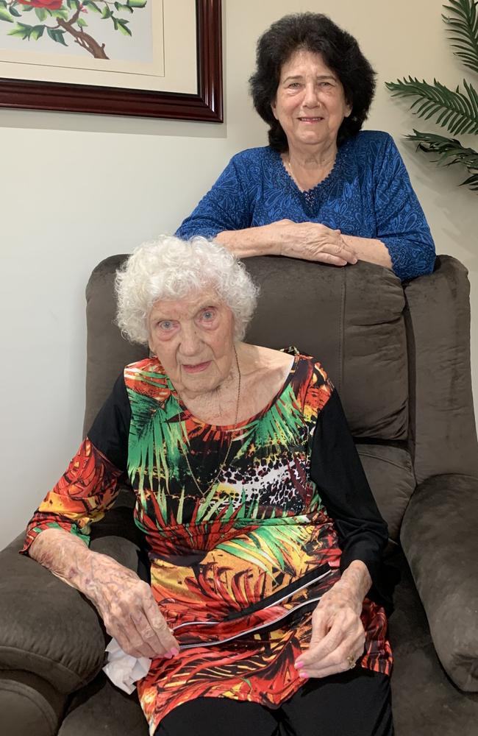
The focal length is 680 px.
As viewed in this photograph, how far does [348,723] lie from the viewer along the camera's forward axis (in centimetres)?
113

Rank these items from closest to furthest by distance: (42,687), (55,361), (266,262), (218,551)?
(42,687) → (218,551) → (266,262) → (55,361)

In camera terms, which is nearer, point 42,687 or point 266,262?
point 42,687

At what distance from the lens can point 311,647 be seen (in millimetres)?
1181

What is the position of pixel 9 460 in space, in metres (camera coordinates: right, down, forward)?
(-0.68, 0.27, 2.01)

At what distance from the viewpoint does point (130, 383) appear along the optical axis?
4.71ft

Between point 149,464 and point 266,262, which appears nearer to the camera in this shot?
point 149,464

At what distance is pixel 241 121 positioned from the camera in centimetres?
204

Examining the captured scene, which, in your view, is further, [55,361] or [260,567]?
[55,361]

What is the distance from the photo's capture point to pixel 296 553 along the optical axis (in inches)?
53.7

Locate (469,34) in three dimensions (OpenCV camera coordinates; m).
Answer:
(0.72, -1.04, 2.12)

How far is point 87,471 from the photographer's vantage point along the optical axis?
1.42 metres

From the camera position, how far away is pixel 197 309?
1333mm

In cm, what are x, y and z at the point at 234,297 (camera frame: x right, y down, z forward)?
(-1, -14, 138)

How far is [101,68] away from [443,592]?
1.56 m

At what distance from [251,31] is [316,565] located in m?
1.53

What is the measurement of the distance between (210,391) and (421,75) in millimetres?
1416

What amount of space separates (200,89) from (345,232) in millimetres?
611

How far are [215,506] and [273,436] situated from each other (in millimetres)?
186

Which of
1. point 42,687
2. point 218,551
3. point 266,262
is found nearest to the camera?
point 42,687

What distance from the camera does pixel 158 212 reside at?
2.02 metres

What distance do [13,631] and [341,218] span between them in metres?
1.26

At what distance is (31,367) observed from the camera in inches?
78.1
